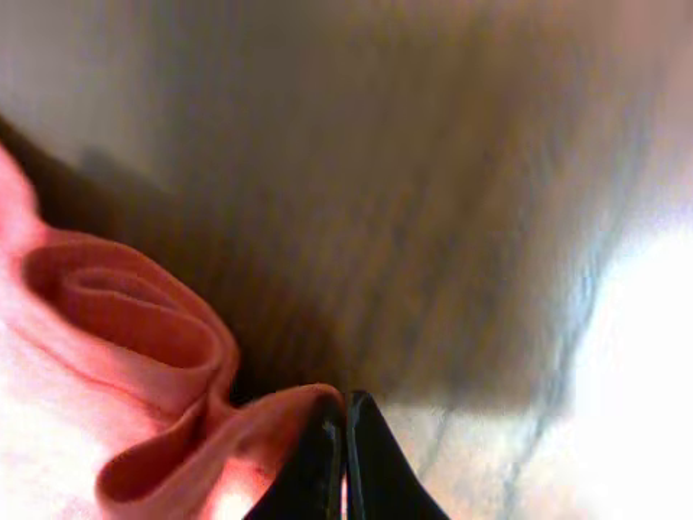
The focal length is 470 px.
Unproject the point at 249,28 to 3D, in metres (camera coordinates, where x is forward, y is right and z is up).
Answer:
(0.089, -0.019, 0.044)

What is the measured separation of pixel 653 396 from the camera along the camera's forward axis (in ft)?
0.284

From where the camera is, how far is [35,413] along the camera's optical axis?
125mm

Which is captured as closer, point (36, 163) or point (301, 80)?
point (301, 80)

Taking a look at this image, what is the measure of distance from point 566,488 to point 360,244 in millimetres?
66

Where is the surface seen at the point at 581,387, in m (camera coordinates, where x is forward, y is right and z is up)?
(0.090, 0.045, -0.025)

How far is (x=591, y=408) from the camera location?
0.091 metres

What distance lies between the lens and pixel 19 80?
108mm

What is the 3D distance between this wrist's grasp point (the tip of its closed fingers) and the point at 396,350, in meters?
0.020

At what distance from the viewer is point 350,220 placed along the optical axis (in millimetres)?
94

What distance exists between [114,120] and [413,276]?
7.5 cm

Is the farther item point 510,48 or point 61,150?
point 61,150

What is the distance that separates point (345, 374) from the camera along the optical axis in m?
0.105

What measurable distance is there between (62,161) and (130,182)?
20mm

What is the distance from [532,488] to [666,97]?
0.079 m

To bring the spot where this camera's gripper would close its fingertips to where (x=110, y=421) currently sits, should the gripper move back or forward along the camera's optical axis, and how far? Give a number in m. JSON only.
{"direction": "forward", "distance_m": 0.020}

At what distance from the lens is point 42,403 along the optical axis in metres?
0.122

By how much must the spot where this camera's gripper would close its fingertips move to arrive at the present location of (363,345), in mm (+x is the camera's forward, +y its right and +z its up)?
(6, 5, 16)

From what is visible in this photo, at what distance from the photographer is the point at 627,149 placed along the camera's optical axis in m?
0.077

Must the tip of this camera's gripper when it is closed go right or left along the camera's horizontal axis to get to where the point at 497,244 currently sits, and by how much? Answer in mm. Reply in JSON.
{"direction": "right", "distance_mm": 29}

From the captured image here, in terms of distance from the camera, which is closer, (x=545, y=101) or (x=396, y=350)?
(x=545, y=101)

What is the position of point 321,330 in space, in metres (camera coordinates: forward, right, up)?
(0.103, -0.006, -0.015)

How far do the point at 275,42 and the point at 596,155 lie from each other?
0.201 ft

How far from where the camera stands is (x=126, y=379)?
4.27 inches

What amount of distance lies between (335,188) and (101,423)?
0.084m
